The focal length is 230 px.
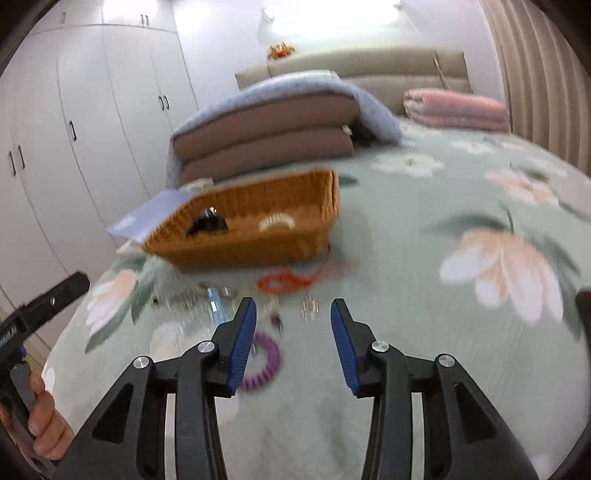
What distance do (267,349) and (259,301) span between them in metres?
0.062

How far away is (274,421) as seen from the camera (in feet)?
0.426

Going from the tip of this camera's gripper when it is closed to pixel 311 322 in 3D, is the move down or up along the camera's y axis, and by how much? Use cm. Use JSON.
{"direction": "down", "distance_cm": 3.4}

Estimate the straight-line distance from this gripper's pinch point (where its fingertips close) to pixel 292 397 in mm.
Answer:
80

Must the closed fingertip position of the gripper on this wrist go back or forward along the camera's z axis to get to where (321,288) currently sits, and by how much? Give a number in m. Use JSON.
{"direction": "forward", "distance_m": 0.104}

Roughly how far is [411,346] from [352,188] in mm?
340

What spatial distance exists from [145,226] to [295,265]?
38.7 cm

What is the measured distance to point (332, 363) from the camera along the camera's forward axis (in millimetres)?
162

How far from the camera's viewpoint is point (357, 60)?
3.896ft

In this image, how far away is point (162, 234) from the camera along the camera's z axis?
0.328 metres

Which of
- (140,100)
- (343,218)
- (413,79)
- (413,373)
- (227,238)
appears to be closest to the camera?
(413,373)

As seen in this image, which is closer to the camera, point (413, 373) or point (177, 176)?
point (413, 373)

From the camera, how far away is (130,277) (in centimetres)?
35.0

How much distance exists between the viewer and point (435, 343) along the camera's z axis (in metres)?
0.147

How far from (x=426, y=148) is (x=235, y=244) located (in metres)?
0.677

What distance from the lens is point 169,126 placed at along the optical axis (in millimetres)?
1411

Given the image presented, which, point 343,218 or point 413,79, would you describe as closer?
point 343,218

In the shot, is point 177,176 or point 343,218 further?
point 177,176

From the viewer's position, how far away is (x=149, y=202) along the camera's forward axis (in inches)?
20.97

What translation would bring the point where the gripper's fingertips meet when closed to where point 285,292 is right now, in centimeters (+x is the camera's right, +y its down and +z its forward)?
(-1.1, 1.4, 10.9)

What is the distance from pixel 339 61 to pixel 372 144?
1.088 meters

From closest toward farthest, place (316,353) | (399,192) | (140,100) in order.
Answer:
(316,353), (399,192), (140,100)

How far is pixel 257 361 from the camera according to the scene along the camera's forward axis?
178 millimetres

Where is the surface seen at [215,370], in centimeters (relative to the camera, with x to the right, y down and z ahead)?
(-2.7, 4.2, 6.5)

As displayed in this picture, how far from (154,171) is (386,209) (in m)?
1.546

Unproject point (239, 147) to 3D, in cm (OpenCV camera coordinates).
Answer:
(-17.5, -31.4, 66.6)

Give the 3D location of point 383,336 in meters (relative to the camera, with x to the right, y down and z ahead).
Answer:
(0.075, 0.076, 0.169)
